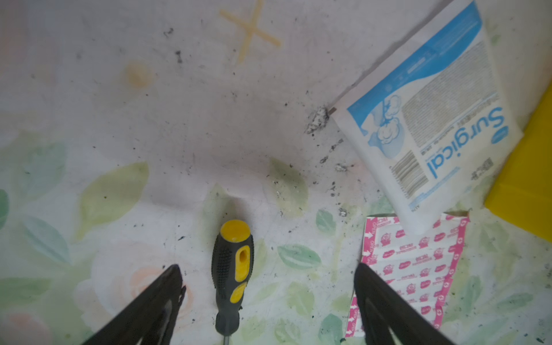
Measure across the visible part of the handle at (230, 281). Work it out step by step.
True span ≈ 2.1 cm
Edge pixels: (212, 280), (247, 283)
Apparent span = √((247 - 212)² + (283 - 280)²) = 35 px
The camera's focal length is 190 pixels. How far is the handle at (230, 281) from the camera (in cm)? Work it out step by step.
Depth = focal length · true span / apparent span = 190 · 2.1 / 35 = 11.4 cm
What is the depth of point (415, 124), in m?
0.118
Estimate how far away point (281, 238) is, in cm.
13.9
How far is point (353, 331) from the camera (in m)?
0.175
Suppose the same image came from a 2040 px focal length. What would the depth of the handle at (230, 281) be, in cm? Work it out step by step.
Depth = focal length · true span / apparent span = 2040 · 2.1 / 35 = 122.4 cm
